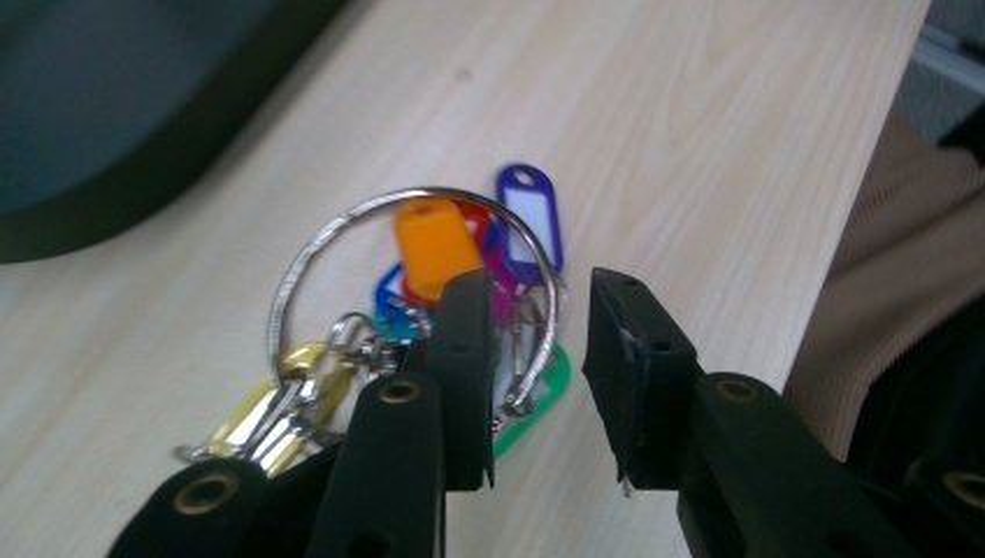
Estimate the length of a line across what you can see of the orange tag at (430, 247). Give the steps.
Physical span ≈ 2.0 cm
Endpoints: (406, 259), (467, 230)
Span in the image = sqrt((467 - 406)^2 + (259 - 230)^2) = 68 px
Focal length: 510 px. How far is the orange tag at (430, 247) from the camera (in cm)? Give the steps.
Depth = focal length * physical span / span in the image = 510 * 2.0 / 68 = 15.0 cm
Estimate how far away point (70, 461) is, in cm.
14.4
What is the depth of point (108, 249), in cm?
16.0
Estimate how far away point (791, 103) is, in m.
0.199
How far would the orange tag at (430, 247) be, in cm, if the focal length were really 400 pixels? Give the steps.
Depth = focal length * physical span / span in the image = 400 * 2.0 / 68 = 11.8 cm
